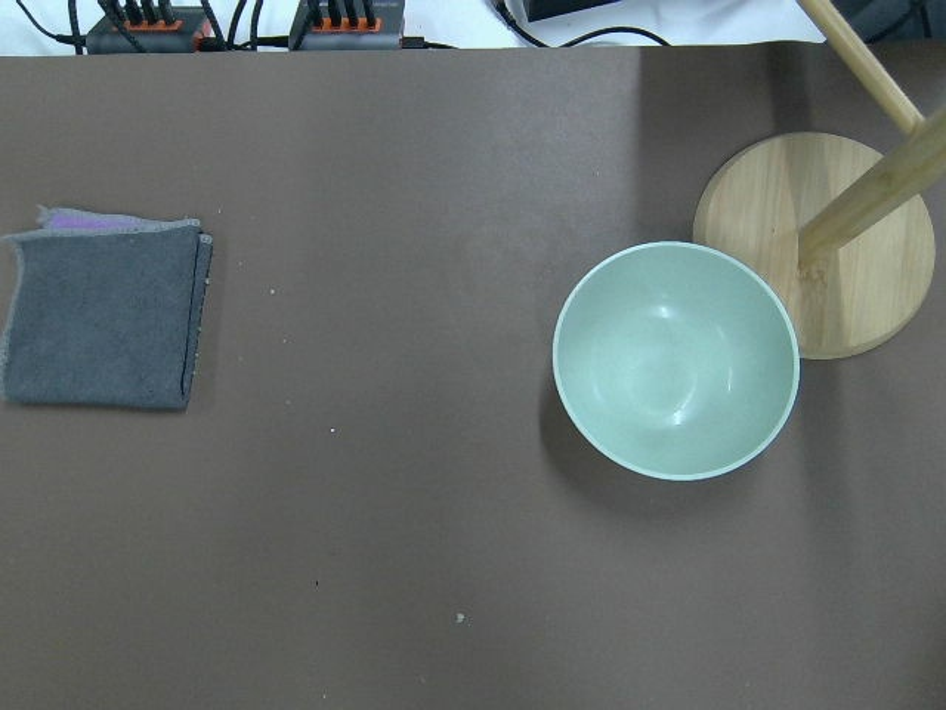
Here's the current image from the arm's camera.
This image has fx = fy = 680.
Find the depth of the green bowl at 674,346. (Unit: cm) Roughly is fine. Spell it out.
forty-two centimetres
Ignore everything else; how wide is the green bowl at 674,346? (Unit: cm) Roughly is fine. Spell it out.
thirteen centimetres
